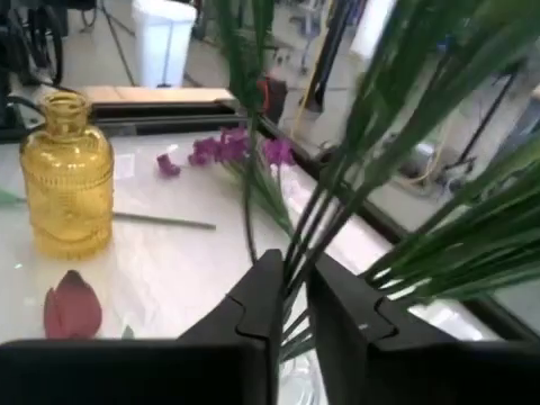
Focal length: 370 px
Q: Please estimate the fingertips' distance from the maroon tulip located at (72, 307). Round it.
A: About 19 centimetres.
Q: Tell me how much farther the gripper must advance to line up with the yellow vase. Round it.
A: About 16 centimetres.
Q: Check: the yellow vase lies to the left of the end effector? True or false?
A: True.
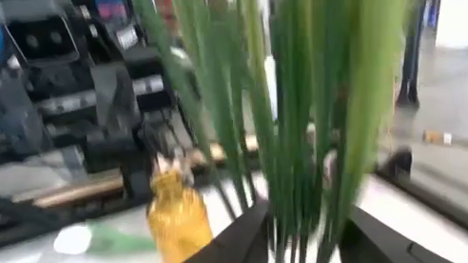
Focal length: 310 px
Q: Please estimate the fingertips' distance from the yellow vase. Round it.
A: About 24 centimetres.
